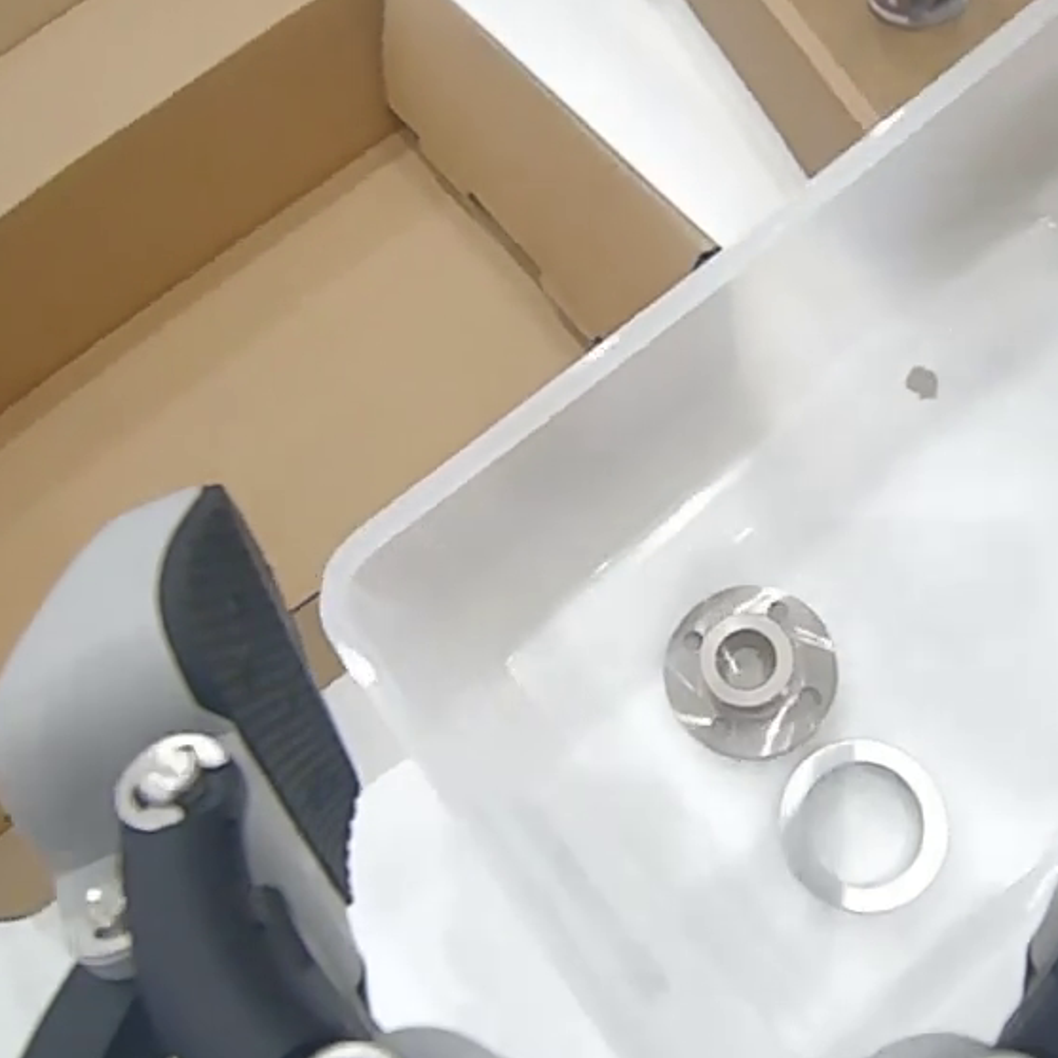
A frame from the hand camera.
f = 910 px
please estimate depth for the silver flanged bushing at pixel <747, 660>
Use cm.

29.9 cm

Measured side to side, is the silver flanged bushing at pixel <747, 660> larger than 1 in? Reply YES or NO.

YES

